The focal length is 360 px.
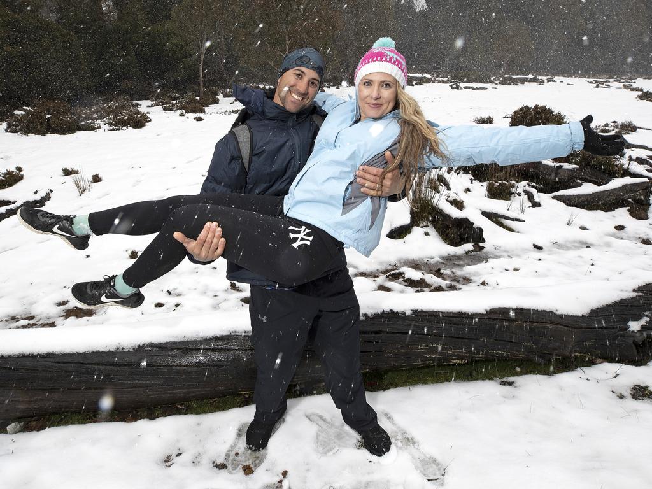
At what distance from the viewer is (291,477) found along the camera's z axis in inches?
79.8

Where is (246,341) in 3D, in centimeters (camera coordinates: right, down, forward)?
(-54, 65, 240)

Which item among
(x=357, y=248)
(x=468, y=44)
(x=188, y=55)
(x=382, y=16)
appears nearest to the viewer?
(x=357, y=248)

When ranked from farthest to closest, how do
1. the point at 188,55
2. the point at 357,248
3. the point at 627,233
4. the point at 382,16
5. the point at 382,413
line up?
the point at 382,16
the point at 188,55
the point at 627,233
the point at 382,413
the point at 357,248

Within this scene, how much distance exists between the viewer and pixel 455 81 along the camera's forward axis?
30.7 metres

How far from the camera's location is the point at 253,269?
71.4 inches

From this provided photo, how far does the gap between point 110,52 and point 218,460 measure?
890 inches

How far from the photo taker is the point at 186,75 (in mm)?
21219

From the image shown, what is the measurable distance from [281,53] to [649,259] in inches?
861

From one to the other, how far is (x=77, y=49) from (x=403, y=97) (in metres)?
20.4

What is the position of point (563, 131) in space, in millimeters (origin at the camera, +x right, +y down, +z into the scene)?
(1106, -527, 1665)

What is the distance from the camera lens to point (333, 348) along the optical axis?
212 cm

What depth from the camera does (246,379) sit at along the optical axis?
249cm

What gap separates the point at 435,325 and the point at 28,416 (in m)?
2.81

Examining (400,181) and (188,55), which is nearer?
(400,181)

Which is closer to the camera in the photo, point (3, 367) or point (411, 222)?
point (3, 367)

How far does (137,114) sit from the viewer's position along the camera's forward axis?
1303 centimetres

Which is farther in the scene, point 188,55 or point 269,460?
point 188,55

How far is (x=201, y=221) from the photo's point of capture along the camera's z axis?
1.79 metres

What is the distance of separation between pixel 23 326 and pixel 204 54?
21691 millimetres

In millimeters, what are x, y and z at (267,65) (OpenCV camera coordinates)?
(-4057, -12302, 24594)

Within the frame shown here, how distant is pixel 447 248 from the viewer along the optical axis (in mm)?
4828

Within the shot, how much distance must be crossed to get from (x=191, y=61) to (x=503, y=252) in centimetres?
2225
